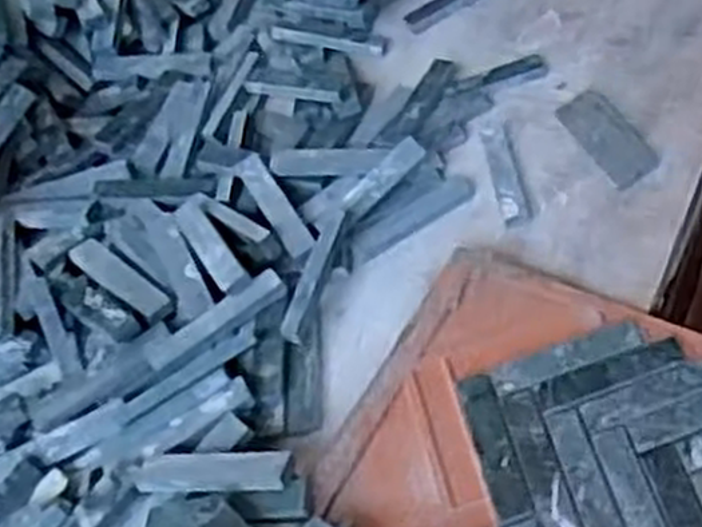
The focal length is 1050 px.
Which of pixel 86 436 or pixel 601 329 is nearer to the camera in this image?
pixel 601 329

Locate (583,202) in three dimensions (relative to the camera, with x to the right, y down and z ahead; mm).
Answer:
(109, -28, 483)

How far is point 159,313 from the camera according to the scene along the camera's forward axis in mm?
502

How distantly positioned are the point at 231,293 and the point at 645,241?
0.184 meters

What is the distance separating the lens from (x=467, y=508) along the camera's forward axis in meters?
0.410

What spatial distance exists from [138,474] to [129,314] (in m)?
0.075

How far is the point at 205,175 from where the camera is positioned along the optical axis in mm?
548

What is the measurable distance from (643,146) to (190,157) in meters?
0.227

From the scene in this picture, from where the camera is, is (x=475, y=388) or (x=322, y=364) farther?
(x=322, y=364)

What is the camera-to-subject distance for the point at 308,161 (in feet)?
1.722

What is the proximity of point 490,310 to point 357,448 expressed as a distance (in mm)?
78

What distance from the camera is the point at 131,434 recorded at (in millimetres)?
472

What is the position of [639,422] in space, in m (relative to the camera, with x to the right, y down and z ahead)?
(0.114, 0.063, 0.408)

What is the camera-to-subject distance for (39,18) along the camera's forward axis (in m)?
0.603

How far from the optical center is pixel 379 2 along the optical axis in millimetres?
600

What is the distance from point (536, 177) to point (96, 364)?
210 millimetres

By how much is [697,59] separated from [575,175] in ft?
0.309

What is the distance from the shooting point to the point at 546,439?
0.413 metres

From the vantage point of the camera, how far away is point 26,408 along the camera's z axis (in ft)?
1.647

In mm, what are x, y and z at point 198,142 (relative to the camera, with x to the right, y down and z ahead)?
(-74, -63, 563)
